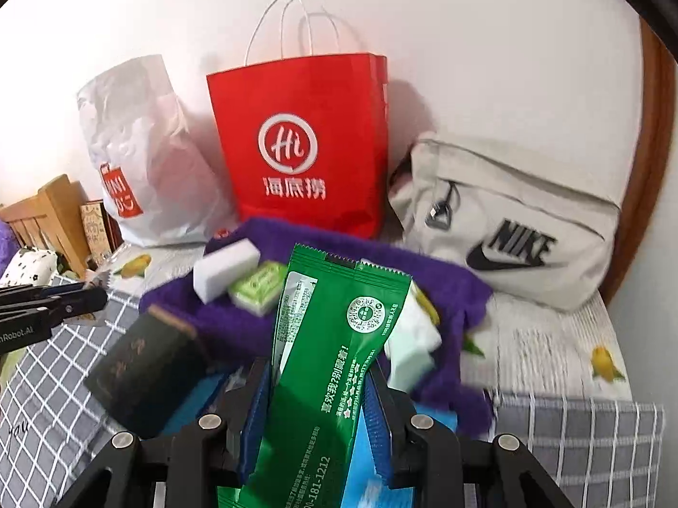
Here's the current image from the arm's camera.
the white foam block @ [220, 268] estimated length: 91 mm.
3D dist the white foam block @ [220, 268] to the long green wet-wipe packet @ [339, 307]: 243 mm.
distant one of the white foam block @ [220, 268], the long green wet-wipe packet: The white foam block.
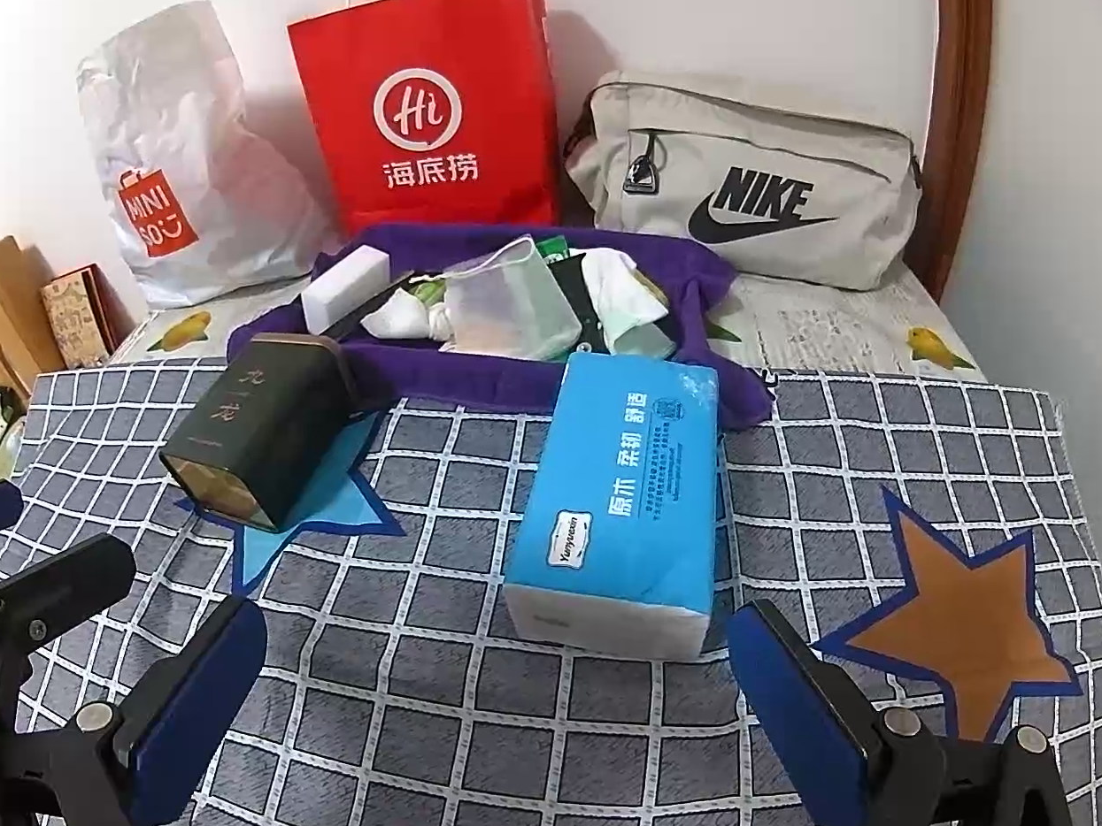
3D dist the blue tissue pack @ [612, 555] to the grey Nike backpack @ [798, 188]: 397 mm.
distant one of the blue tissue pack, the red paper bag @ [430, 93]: The red paper bag.
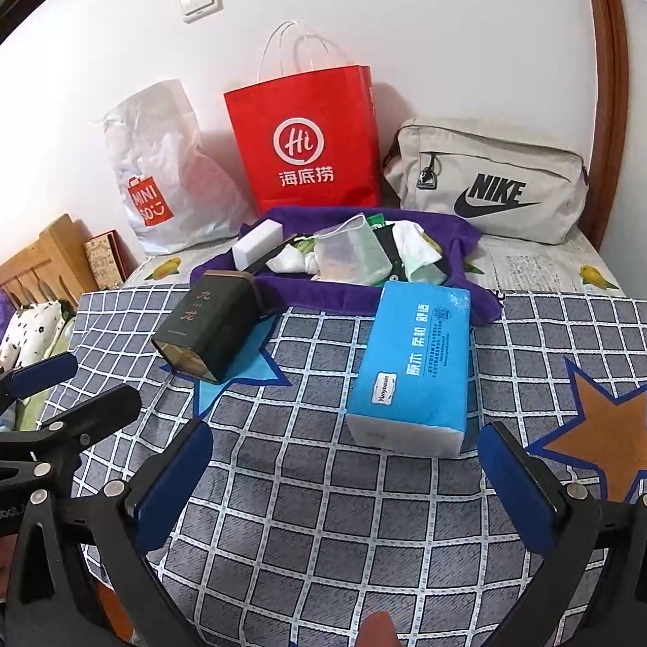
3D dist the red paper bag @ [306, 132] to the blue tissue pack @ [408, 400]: 434 mm.
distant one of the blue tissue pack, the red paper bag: The red paper bag.
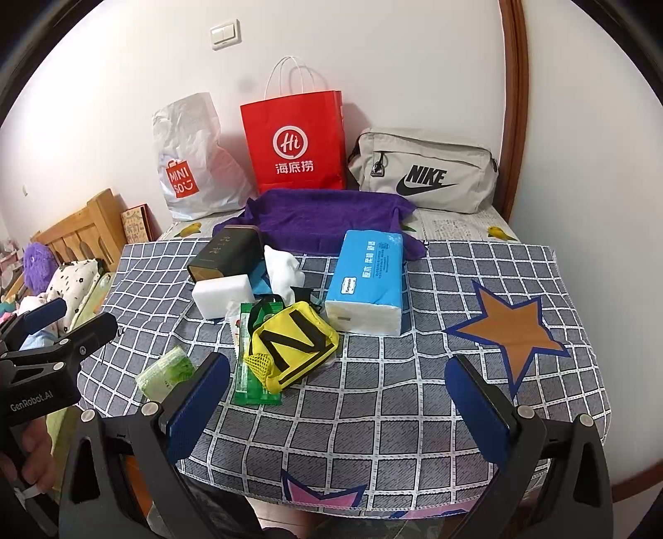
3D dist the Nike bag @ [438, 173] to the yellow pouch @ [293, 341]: 482 mm.
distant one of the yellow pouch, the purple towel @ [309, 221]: The purple towel.
